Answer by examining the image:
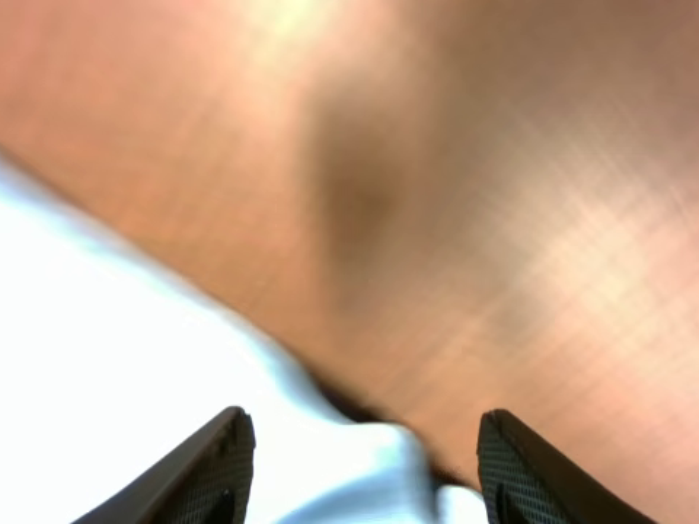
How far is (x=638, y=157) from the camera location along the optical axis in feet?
0.38

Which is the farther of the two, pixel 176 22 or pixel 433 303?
pixel 433 303

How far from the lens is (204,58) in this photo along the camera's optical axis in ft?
0.38

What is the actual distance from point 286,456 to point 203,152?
122 mm

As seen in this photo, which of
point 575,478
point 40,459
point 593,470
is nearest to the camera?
point 575,478

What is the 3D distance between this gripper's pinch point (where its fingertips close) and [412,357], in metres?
0.06

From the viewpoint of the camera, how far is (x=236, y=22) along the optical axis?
0.11 metres

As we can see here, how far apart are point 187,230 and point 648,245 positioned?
13.2 centimetres

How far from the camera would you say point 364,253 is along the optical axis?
5.45 inches

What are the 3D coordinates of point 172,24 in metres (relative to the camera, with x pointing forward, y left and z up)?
(0.113, 0.042, 0.057)

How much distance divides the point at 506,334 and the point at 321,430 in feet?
0.26

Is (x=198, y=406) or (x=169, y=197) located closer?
(x=169, y=197)

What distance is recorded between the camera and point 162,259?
147 millimetres

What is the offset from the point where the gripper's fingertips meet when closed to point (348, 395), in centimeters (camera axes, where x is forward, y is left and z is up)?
(7.3, 0.3, -1.3)

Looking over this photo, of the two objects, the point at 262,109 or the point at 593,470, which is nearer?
the point at 262,109

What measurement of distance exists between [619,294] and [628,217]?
0.03m

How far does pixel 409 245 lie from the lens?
135 mm

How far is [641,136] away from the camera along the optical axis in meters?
0.11

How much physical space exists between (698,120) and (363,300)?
99mm

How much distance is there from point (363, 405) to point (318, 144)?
0.312 ft

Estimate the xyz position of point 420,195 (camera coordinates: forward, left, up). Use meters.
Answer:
(0.128, -0.019, 0.018)

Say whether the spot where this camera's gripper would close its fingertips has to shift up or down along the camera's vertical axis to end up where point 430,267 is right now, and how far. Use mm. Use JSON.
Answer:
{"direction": "up", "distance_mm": 33}

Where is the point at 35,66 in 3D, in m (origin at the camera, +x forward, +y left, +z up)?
(0.122, 0.080, 0.050)

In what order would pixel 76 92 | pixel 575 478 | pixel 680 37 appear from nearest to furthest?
pixel 575 478, pixel 680 37, pixel 76 92

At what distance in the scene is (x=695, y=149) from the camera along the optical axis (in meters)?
0.11

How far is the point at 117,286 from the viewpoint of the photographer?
15.4 cm

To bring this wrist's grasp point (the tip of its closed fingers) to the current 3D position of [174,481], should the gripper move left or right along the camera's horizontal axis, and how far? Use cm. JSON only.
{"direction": "left", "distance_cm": 2.6}
